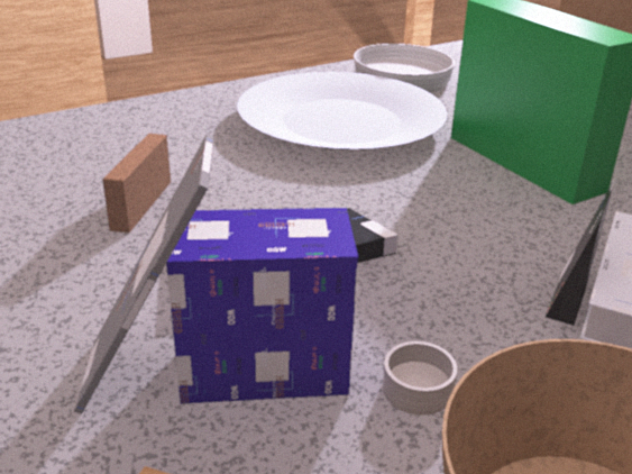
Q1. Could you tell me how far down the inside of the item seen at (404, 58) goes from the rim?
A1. 1.9 centimetres

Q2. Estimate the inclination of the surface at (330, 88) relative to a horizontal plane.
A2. 21°

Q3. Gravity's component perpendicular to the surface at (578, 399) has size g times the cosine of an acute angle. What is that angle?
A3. 77°

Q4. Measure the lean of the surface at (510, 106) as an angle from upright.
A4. 0°

